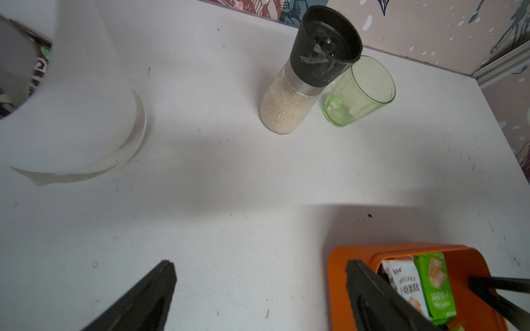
After img = np.flipud(img), which side of the green packet at <429, 262> is the translucent green cup on, right or left? Format: JSON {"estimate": "left"}
If the translucent green cup is towed to the right on screen, is it being pulled toward the green packet at <429, 262>? Format: JSON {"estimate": "yes"}
